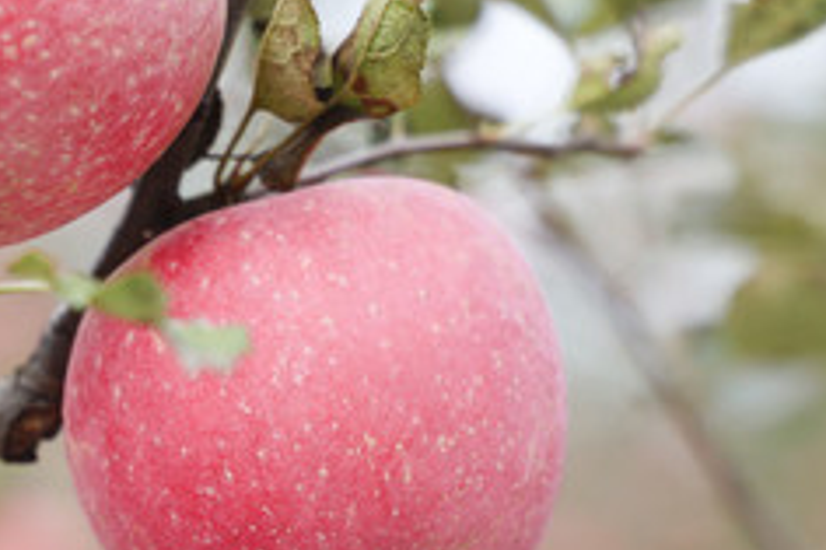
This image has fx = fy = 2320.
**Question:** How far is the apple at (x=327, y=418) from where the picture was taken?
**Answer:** 36.2 centimetres

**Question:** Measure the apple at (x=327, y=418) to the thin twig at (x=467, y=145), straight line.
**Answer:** 7.7 centimetres

